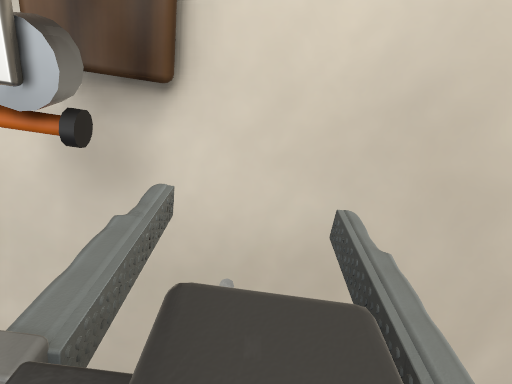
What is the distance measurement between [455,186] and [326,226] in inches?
4.76

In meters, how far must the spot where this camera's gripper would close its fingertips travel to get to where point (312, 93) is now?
0.143

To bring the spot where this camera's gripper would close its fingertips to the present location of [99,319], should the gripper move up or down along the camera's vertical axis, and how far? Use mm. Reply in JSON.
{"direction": "down", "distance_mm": 25}

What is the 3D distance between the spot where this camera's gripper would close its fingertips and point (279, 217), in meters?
0.153

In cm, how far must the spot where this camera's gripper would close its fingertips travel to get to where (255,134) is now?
13.1

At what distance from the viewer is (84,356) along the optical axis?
84mm

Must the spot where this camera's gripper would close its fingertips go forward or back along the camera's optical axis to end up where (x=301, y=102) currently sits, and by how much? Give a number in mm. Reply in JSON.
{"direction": "forward", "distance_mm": 104}

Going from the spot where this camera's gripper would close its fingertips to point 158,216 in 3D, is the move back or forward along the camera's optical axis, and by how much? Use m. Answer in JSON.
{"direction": "back", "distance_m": 0.031}

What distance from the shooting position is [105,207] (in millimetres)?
319

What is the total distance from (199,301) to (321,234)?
29.1 centimetres

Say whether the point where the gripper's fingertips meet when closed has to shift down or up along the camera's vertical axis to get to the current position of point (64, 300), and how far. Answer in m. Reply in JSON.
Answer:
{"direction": "down", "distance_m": 0.017}

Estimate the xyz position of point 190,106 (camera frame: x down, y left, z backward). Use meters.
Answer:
(-0.071, 0.054, -0.275)

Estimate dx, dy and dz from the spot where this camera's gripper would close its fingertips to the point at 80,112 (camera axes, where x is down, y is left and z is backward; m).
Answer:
(-0.054, 0.095, -0.013)

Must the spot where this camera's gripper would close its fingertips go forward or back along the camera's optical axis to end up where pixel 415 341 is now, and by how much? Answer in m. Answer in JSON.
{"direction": "back", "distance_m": 0.080}

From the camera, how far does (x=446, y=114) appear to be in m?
0.274

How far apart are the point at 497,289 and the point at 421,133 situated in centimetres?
20.4

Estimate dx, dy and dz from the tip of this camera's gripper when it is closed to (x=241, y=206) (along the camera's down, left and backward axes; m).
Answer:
(0.003, 0.013, -0.147)

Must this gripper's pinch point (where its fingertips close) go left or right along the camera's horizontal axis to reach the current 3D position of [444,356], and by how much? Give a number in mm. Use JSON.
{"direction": "right", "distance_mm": 49}

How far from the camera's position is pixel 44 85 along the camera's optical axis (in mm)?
165

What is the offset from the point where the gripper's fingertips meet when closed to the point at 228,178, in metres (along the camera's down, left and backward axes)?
(-0.023, 0.024, -0.134)
